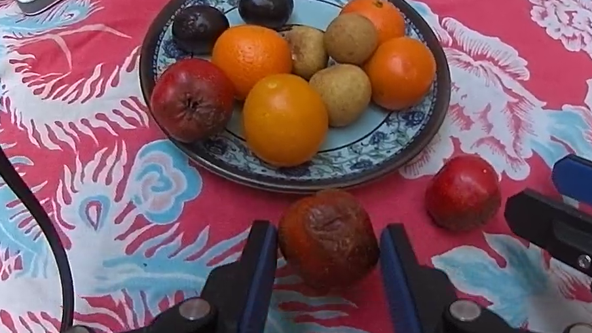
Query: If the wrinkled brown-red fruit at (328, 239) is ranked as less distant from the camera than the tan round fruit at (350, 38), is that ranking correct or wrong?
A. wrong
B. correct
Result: B
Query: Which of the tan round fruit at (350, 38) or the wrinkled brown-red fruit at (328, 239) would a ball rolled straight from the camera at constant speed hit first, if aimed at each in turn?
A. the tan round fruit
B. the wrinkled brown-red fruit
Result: B
